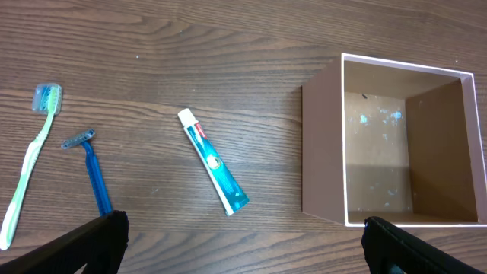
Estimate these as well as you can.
Suppose the image were accidentally flipped left-to-right. On which side of centre would the blue razor near (80, 139) then be, left or right?
Answer:
right
If this photo were rotated 90 degrees counterclockwise, would the green-and-white toothbrush near (48, 95) be below or above the toothpaste tube near (233, 198)?
Answer:
below
If the blue razor near (80, 139) were knocked directly away from the toothpaste tube near (233, 198), would it slide toward the left or right edge of the picture?
Answer:
left
